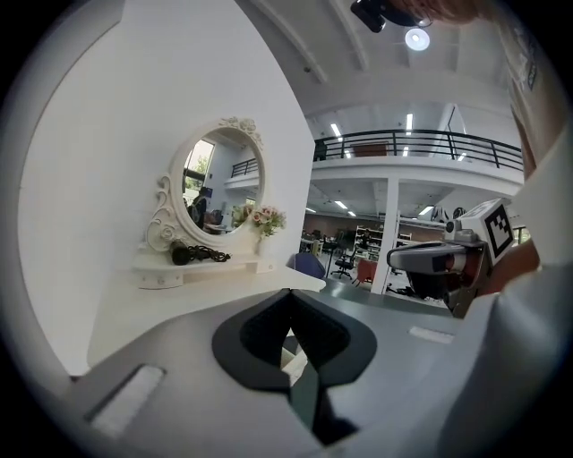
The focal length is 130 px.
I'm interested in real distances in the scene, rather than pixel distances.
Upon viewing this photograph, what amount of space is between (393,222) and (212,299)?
2.697 metres

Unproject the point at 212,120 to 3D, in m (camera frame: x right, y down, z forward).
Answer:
(-0.355, -0.507, 0.491)

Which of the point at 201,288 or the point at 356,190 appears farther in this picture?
the point at 356,190

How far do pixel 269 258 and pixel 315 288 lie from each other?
0.308 metres

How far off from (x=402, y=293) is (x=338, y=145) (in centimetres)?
380.3

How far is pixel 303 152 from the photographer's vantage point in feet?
3.784

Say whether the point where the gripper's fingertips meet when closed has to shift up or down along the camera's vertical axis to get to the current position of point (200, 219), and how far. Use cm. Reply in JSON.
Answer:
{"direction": "up", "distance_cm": 9.0}

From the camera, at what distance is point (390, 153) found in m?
2.259

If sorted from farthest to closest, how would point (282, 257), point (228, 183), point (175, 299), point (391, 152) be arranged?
point (391, 152) > point (282, 257) > point (228, 183) > point (175, 299)

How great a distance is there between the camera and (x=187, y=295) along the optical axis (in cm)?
37.9

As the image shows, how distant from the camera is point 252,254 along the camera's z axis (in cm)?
78.2

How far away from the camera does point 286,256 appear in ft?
3.746

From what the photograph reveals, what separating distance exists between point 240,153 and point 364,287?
3.046m

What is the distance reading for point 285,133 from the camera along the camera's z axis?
35.44 inches

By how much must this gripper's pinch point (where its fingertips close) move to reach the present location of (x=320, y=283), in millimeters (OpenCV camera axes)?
(185, 274, 639)

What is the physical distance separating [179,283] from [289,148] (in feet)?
3.573

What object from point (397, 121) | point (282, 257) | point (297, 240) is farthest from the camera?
point (397, 121)

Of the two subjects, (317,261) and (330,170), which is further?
(330,170)

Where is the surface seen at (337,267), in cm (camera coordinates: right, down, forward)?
(150.0, 119.3, 385.1)

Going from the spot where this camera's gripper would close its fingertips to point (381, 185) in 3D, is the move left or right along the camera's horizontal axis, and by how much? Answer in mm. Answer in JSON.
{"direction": "right", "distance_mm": 2112}

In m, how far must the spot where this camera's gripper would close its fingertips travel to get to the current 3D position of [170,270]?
0.505

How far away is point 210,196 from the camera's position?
596 mm

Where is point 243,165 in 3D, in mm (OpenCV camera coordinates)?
(-251, -357, 714)

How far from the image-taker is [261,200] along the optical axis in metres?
0.803

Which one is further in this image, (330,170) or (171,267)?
(330,170)

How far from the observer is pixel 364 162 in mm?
2356

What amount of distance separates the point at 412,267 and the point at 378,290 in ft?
8.707
